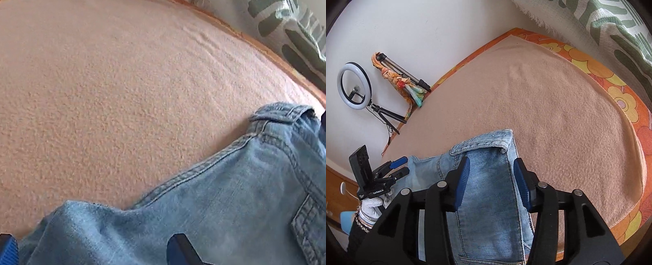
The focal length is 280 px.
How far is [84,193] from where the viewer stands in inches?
5.96

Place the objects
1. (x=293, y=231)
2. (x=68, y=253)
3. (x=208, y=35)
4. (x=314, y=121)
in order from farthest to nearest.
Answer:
(x=208, y=35) > (x=314, y=121) > (x=293, y=231) > (x=68, y=253)

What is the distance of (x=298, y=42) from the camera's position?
0.48 meters

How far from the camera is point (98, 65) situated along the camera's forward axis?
0.798 feet

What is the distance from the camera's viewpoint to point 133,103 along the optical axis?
0.22 m

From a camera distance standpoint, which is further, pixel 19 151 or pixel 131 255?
pixel 19 151

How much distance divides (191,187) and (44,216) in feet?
0.29

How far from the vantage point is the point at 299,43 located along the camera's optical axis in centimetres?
48.1

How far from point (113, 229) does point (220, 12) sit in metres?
0.49

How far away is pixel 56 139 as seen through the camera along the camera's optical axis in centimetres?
17.1

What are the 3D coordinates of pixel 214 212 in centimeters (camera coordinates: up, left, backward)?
(-4.7, -3.3, -16.2)

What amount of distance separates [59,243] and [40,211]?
0.03 m

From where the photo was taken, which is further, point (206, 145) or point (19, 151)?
point (206, 145)

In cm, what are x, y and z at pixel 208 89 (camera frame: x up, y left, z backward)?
(4.4, -4.7, -27.7)

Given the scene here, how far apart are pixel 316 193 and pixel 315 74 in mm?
395

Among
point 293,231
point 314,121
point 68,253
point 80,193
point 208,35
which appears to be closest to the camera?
point 68,253

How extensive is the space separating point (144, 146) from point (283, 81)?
28.5cm

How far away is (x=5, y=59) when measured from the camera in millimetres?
211

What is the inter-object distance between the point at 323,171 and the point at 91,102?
0.629 feet

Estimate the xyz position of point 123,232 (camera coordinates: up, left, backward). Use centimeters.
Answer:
(-4.9, 1.8, -13.0)

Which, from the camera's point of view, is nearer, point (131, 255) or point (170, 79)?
point (131, 255)

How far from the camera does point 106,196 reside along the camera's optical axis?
6.10 inches

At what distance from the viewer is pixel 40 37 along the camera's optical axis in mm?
251
